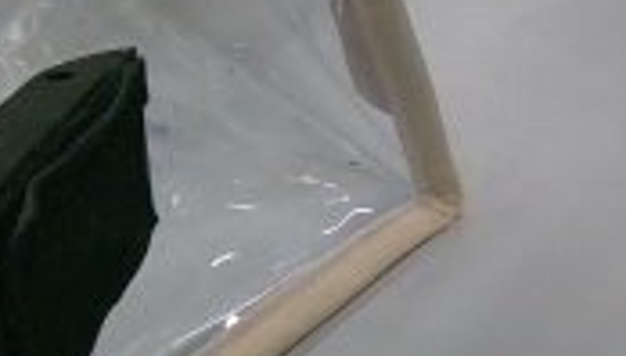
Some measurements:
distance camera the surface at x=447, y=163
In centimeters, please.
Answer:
18.9cm
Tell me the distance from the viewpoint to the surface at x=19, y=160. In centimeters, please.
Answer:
7.8cm
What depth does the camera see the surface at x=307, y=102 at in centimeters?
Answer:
23.8cm
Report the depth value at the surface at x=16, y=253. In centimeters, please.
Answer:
7.4cm
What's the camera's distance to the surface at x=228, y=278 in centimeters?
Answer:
19.4cm
